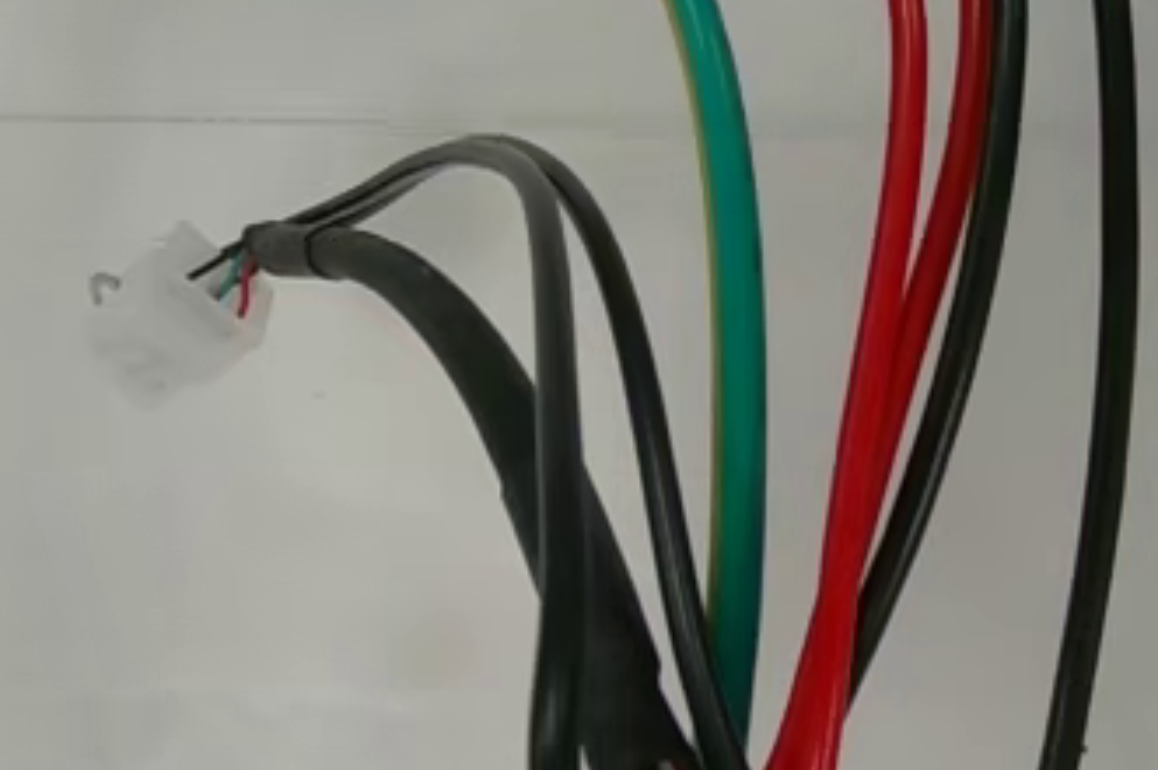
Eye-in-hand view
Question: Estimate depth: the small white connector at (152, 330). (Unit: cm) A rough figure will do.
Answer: 22 cm

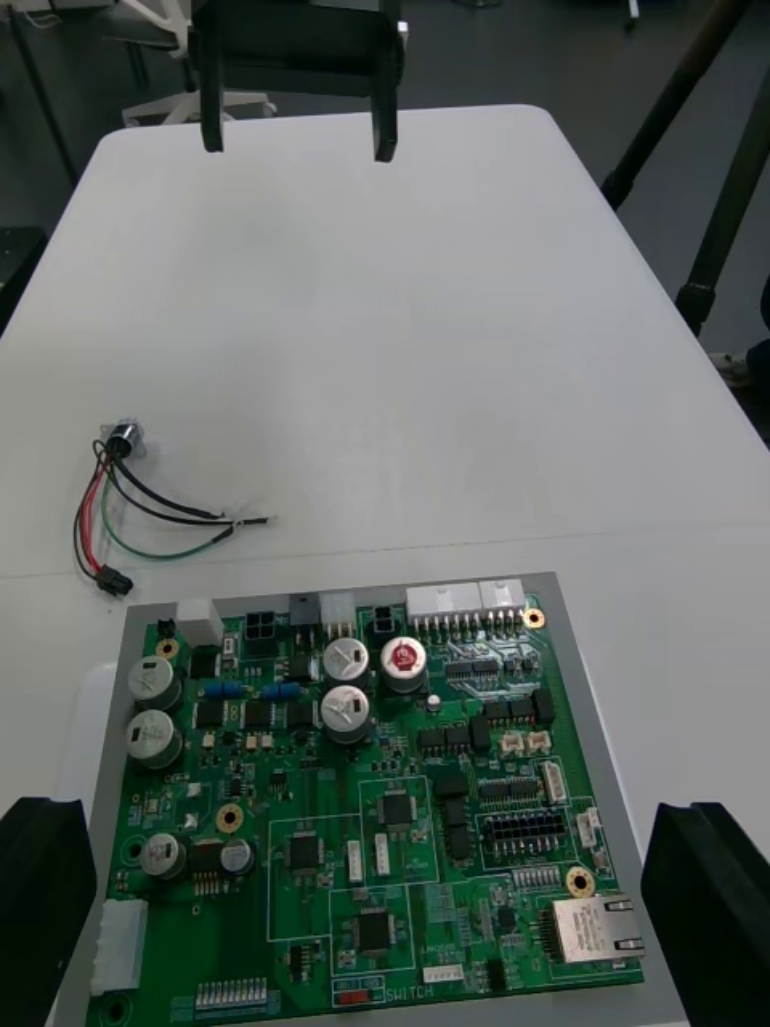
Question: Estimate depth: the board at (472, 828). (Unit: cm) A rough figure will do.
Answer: 22 cm

